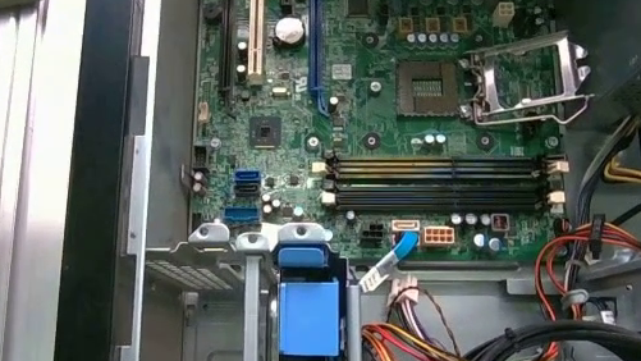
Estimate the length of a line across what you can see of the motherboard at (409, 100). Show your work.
Real size ≈ 23.6 cm
Edges: (195, 98), (551, 102)
Size in pixels = sqrt((551 - 195)^2 + (102 - 98)^2) = 356 px
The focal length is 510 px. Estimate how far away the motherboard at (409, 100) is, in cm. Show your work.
Depth = focal length * real size / size in pixels = 510 * 23.6 / 356 = 33.8 cm
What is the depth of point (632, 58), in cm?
27.6
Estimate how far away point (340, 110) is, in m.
0.349
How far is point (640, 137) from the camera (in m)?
0.344
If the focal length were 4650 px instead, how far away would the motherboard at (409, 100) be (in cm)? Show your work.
Depth = focal length * real size / size in pixels = 4650 * 23.6 / 356 = 308.3 cm
